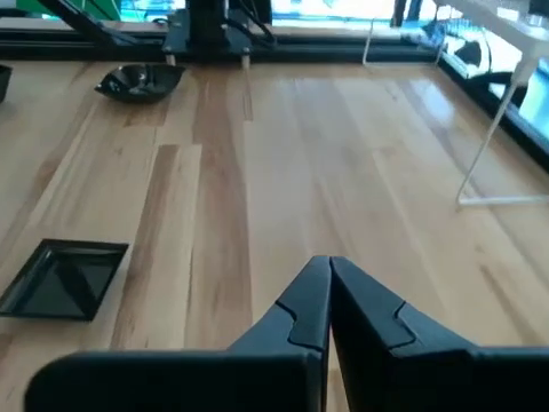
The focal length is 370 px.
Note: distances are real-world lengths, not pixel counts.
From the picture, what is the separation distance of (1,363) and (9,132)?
0.27m

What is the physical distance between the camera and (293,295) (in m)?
0.08

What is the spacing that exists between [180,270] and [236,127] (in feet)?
0.67

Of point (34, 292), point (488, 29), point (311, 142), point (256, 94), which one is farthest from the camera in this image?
point (256, 94)

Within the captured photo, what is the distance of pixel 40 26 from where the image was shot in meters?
0.59

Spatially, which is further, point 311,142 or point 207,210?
point 311,142

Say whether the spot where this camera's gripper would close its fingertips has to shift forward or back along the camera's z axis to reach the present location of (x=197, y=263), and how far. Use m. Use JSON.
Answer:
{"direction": "forward", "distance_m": 0.171}

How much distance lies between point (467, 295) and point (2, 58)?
0.65 meters

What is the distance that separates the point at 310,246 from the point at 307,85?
29.8 centimetres

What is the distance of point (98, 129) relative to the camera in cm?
41.0

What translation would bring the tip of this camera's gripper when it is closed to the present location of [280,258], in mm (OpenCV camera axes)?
(-12, 21, 178)

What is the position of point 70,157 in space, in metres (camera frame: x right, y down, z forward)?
(-0.198, -0.047, 0.372)

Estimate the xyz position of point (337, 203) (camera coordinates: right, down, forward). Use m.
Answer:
(0.058, -0.003, 0.335)

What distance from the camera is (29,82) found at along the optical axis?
1.601 ft

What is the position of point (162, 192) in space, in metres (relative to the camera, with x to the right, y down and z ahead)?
(-0.099, -0.012, 0.337)

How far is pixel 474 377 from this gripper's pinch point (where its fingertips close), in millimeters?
74

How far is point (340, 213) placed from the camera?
326 millimetres

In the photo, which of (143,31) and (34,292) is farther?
(143,31)

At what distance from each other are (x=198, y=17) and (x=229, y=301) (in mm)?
435

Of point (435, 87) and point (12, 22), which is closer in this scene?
point (435, 87)

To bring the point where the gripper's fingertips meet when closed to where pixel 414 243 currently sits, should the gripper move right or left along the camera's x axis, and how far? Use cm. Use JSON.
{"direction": "right", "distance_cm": 9.9}

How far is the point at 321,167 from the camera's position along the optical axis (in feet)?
1.23

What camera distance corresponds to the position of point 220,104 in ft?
1.52

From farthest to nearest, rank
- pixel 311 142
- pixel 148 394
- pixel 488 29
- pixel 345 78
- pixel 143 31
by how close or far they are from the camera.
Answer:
pixel 143 31, pixel 345 78, pixel 311 142, pixel 488 29, pixel 148 394

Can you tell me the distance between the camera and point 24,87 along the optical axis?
1.564 ft

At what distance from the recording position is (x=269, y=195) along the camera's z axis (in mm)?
341

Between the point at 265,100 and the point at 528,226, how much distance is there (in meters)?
0.33
